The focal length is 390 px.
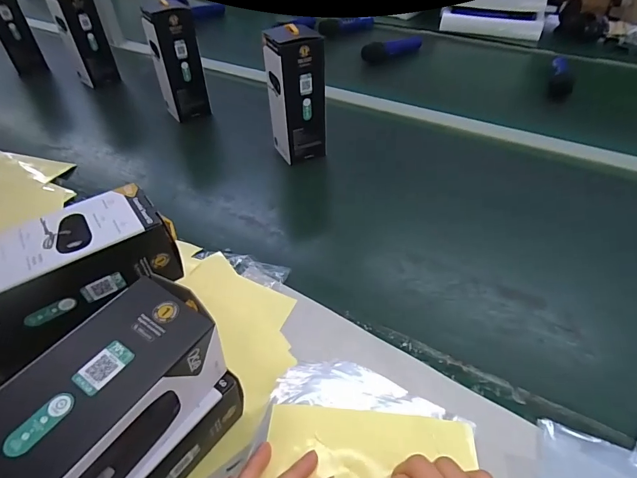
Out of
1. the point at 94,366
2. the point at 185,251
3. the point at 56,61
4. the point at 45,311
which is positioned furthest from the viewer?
the point at 56,61

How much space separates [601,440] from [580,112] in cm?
120.6

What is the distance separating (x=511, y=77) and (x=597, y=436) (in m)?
1.284

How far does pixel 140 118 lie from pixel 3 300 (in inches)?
34.57

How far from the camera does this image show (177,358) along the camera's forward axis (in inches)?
10.05

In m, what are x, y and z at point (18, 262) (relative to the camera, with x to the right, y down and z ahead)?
(-0.232, 0.018, 0.303)

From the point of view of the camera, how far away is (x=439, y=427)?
1.043ft

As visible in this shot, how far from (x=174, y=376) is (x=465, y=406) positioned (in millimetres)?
269

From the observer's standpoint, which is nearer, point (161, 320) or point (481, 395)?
point (161, 320)

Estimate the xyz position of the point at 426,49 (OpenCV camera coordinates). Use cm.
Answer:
(36.8, -64.8, 133.8)

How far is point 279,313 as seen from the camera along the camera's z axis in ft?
1.492

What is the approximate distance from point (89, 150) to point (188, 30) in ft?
0.979

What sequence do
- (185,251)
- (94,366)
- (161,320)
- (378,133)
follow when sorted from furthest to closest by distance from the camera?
1. (378,133)
2. (185,251)
3. (161,320)
4. (94,366)

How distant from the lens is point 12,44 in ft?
3.302

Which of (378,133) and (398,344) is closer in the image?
(398,344)

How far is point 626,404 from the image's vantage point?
386 millimetres

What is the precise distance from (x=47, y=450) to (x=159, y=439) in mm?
76

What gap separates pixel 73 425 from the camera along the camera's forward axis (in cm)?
22.2

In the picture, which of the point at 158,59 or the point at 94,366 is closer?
the point at 94,366

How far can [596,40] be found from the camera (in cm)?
114.4

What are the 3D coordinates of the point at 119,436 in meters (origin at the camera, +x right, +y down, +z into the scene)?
(-0.118, 0.117, 0.232)

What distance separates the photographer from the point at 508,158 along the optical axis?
0.752m

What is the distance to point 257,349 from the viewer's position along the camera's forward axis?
16.55 inches
